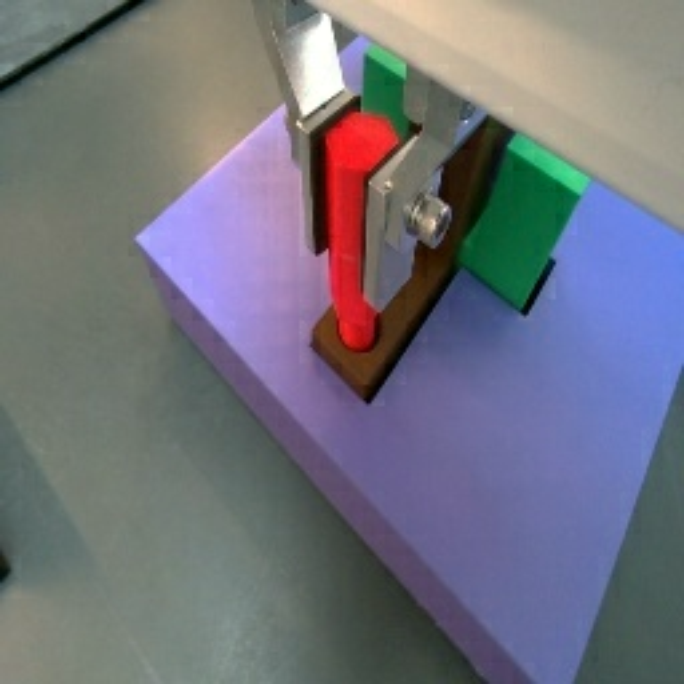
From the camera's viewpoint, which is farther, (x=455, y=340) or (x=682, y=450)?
(x=682, y=450)

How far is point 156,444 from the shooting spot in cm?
22.1

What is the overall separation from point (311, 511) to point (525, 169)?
15.0 centimetres

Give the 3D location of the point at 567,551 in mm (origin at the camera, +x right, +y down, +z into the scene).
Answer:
(86, 58, 152)

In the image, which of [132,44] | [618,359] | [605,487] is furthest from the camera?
[132,44]

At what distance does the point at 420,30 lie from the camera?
76mm

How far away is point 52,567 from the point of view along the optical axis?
0.197 metres

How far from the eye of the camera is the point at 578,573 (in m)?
0.149

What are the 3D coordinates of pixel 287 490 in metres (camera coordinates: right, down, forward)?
(-0.024, 0.057, 0.213)

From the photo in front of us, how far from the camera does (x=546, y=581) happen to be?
148mm

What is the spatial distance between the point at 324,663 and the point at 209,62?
0.344 m

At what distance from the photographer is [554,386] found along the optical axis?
0.179 metres

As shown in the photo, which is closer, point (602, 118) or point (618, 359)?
point (602, 118)

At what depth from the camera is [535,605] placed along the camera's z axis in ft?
0.475

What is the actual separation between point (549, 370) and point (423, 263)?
2.56 inches

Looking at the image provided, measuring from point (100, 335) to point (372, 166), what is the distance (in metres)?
0.198

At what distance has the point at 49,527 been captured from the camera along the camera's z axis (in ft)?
0.668

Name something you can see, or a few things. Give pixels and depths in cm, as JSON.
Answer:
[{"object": "brown strip", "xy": [388, 343], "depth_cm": 17.4}, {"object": "board", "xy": [255, 268], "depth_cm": 20.1}]
